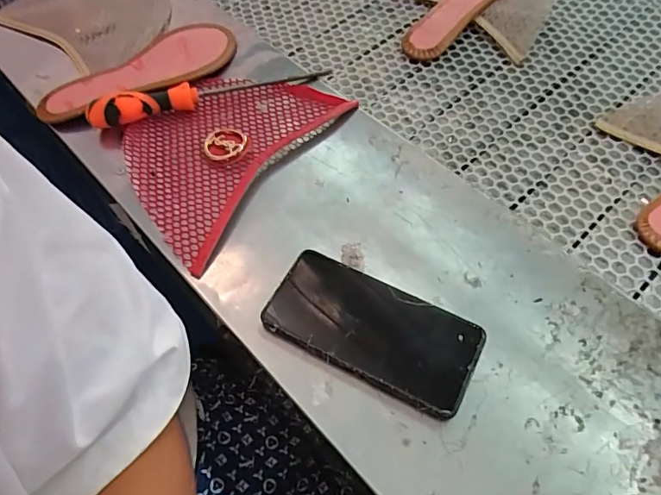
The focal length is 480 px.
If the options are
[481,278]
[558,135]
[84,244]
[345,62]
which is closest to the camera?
[84,244]

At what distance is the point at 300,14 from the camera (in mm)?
645

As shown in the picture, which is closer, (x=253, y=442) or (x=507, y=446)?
(x=507, y=446)

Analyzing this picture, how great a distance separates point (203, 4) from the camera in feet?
2.012

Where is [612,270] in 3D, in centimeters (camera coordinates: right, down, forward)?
(25.1, 2.0, 43.0)

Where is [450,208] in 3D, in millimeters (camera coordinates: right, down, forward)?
(109, -36, 437)

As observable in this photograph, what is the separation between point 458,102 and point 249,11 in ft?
1.033

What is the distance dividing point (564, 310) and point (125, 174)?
16.21 inches

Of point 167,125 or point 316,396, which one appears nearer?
point 316,396

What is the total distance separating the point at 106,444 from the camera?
26.4 cm

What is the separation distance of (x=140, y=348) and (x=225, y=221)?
18.7 centimetres

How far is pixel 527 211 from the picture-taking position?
0.459m

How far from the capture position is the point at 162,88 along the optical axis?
484 mm

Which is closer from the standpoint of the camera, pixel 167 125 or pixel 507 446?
pixel 507 446

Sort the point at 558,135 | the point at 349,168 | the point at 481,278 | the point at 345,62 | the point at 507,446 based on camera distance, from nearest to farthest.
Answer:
1. the point at 507,446
2. the point at 481,278
3. the point at 349,168
4. the point at 558,135
5. the point at 345,62

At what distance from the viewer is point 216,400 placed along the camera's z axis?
48.9cm

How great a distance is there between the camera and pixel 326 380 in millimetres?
367

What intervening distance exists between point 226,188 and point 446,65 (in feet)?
1.001

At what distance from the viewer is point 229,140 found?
0.472 m

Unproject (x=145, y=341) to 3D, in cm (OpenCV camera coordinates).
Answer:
(-10.7, 5.4, 27.6)

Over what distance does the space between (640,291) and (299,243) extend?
0.299 metres

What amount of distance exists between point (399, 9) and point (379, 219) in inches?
13.22

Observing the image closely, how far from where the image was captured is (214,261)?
40.8cm
